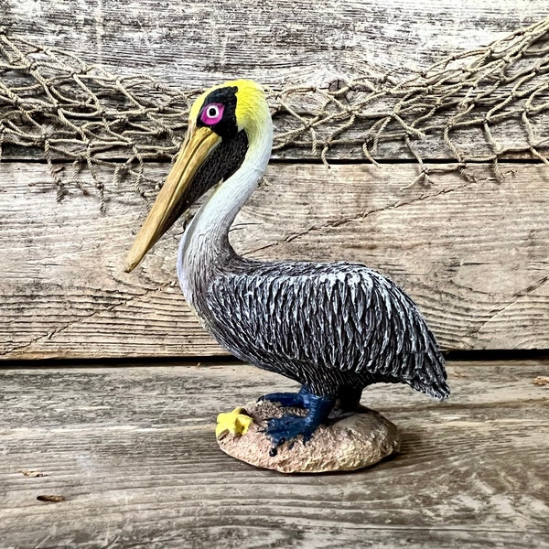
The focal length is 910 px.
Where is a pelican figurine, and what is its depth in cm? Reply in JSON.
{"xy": [282, 296], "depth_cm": 38.5}
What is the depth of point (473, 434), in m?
0.430
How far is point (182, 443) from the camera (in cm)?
42.0
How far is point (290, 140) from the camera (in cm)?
54.0
